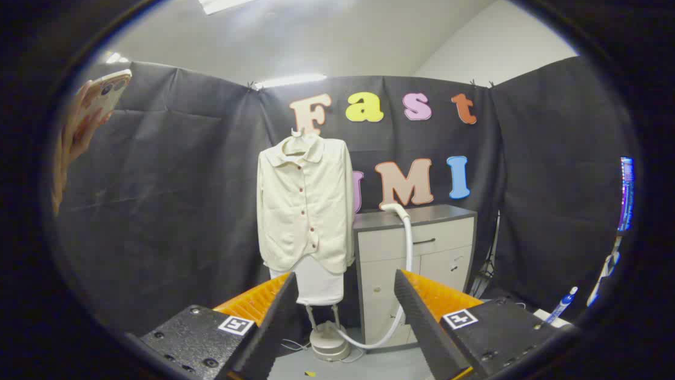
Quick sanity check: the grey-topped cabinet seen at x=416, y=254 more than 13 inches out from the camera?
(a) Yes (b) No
a
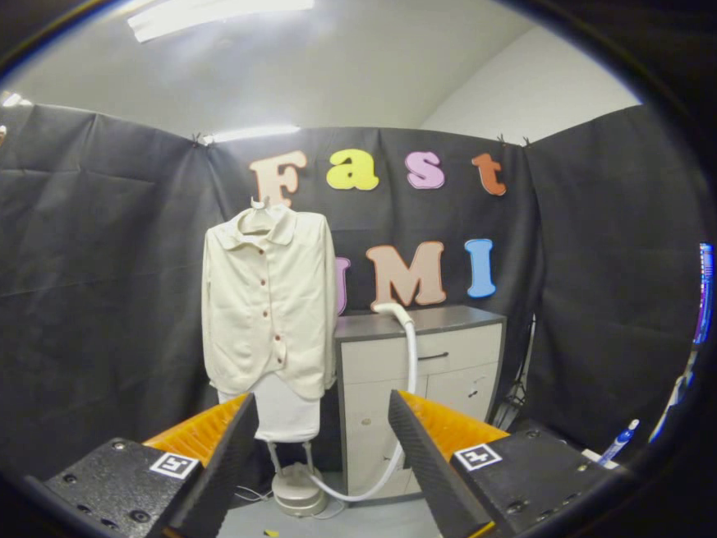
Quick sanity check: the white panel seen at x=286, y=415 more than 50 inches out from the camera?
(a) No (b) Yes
a
